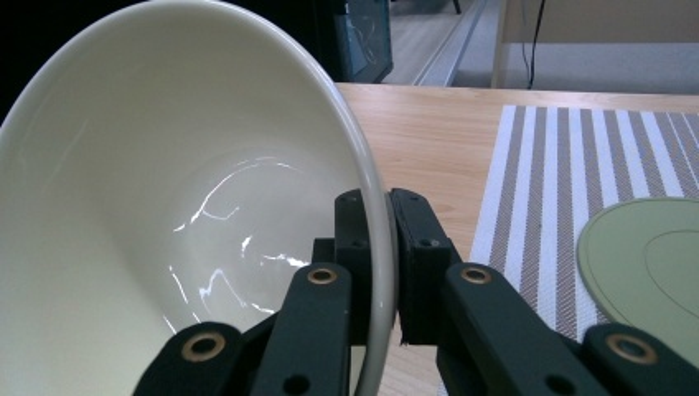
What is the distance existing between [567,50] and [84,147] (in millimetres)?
2564

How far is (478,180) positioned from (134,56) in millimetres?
298

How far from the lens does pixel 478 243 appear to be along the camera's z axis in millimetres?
285

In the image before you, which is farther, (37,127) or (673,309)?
(673,309)

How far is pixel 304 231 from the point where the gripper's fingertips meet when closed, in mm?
50

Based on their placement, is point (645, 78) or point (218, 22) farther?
point (645, 78)

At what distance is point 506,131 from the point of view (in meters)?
0.400

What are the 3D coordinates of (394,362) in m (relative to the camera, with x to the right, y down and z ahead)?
(0.029, 0.103, 0.224)

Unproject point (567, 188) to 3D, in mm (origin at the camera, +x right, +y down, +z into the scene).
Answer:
(194, -8, 315)

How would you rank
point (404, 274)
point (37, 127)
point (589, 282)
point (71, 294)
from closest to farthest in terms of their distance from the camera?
point (404, 274) → point (37, 127) → point (71, 294) → point (589, 282)

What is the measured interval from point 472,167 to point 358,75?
1646 millimetres

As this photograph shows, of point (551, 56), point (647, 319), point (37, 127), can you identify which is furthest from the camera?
point (551, 56)

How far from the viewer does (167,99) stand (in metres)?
0.146

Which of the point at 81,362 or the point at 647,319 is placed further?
the point at 647,319

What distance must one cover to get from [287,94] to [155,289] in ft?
0.374

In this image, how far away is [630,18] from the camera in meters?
1.207

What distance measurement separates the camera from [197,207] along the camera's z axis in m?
0.169

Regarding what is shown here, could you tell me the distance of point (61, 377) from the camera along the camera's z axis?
0.127m

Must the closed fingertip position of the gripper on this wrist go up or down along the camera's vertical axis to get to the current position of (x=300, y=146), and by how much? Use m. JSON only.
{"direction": "up", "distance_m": 0.028}

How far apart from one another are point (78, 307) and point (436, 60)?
2.355 metres

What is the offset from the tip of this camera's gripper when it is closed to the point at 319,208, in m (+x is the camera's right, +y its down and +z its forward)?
(-0.021, -0.002, 0.037)

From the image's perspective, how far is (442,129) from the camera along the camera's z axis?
1.385 ft

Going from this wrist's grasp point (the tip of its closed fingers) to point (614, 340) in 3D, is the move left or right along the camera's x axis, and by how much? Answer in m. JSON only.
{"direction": "right", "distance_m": 0.033}

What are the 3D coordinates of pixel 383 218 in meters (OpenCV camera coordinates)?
(0.008, 0.005, 0.078)

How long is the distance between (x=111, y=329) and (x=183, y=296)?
1.22 inches

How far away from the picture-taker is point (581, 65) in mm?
1937

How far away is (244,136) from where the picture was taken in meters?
0.160
